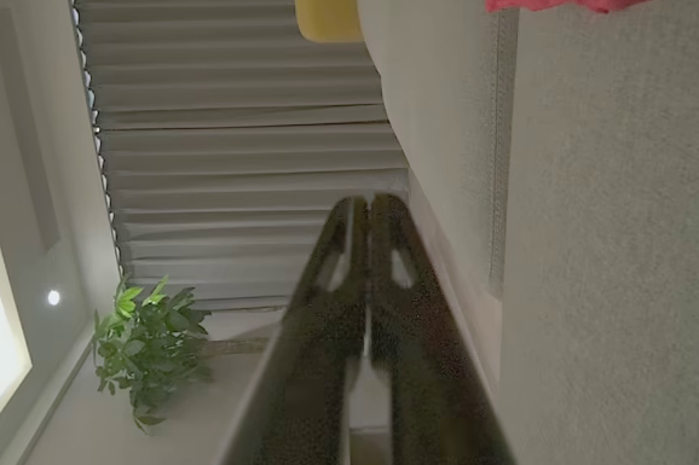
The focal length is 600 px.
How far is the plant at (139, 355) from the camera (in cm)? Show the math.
Physical span ~ 74.4 cm
Endpoints: (100, 390), (192, 308)
Apparent span = sqrt((192 - 100)**2 + (390 - 308)**2) = 123 px
Depth = focal length * physical span / apparent span = 600 * 74.4 / 123 = 362.9 cm
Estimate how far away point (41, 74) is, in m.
3.566
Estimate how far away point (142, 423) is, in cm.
327.8
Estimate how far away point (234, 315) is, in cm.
424.9
